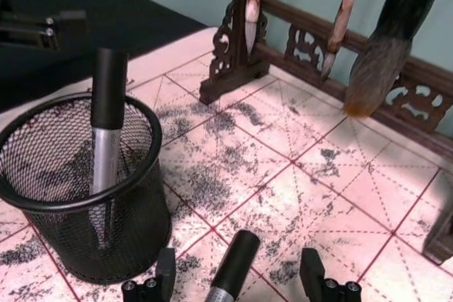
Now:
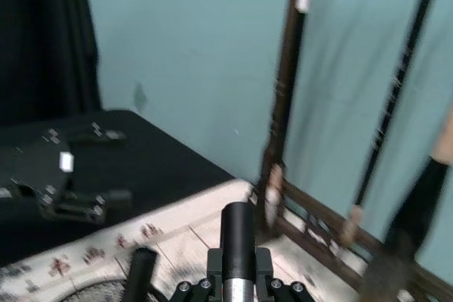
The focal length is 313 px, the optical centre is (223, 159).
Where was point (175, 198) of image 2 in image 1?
[143, 49]
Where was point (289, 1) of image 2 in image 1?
out of view
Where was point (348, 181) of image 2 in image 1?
[332, 3]
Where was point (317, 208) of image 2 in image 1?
[301, 16]
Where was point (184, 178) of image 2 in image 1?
[150, 30]
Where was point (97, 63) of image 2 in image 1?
out of view
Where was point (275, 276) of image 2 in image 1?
[258, 110]
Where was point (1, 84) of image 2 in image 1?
out of view
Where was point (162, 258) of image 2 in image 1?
hidden
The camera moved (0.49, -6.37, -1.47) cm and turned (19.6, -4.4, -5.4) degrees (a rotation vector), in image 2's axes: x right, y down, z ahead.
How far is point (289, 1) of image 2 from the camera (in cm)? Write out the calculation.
Same point in image 1: out of view, so can't triangulate
Depth ≈ 23.7 cm
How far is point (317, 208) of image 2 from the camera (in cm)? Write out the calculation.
Same point in image 1: (301, 16)
Lens distortion: small
Without the rotation = (301, 16) rotated by (-19.6, 4.4, 5.4) degrees = (327, 138)
Parallax in y = 138 − 208 = -70 px
Pixels from centre = 138 − 159 = -21 px
Depth = (focal length × move down − pixels from centre × move ahead) ÷ parallax = (313 × (-6.37) − (-21) × (-1.47)) ÷ (-70) = (-1993.81 − 30.87) ÷ (-70) = -2024.68 ÷ (-70) = 28.9 cm
